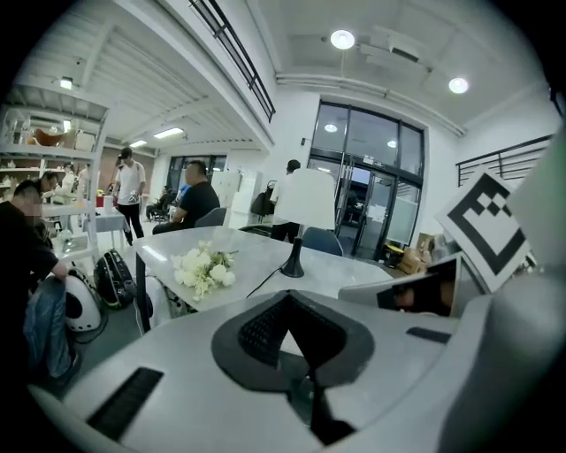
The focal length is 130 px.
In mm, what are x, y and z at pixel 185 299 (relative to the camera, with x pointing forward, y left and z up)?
(243, 230, -170)

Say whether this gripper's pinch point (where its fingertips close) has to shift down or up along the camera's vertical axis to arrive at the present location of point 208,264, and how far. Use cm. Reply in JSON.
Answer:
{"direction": "down", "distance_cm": 4.3}

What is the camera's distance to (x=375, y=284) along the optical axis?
0.101 m

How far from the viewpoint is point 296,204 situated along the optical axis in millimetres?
391

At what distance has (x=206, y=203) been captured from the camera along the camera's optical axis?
3.878 feet

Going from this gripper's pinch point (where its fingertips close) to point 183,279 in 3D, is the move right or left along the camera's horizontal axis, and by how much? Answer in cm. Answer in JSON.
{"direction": "left", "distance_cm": 26.5}

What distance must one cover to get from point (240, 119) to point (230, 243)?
98.04 inches

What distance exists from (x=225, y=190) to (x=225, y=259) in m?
3.365

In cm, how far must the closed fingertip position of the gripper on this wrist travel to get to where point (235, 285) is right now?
30.2

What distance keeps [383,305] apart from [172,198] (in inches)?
236.48

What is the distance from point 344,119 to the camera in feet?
10.474

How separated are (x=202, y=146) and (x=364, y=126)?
522.0 centimetres

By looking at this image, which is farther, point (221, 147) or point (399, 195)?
point (221, 147)

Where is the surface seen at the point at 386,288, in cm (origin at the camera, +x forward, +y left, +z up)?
(8.8, -8.3, -5.2)

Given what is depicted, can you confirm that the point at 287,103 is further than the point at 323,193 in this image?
Yes

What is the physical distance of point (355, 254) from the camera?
136.88 inches

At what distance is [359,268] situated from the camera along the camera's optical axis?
65.9 cm

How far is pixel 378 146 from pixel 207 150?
5.324m

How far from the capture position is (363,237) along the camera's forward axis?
342.4cm

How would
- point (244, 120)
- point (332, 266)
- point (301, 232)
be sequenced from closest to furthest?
point (301, 232) < point (332, 266) < point (244, 120)

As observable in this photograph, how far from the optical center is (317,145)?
3379 millimetres

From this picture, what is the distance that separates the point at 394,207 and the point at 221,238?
433.1 centimetres

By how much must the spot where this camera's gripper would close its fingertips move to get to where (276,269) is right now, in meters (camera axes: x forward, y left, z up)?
(0.387, 0.042, -0.113)

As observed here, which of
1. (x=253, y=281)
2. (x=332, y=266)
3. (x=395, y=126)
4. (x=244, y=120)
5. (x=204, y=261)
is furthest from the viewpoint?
(x=395, y=126)

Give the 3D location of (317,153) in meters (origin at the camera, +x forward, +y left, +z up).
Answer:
(3.375, -0.871, 1.989)

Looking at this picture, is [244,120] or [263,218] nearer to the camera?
[244,120]

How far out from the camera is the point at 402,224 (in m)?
3.201
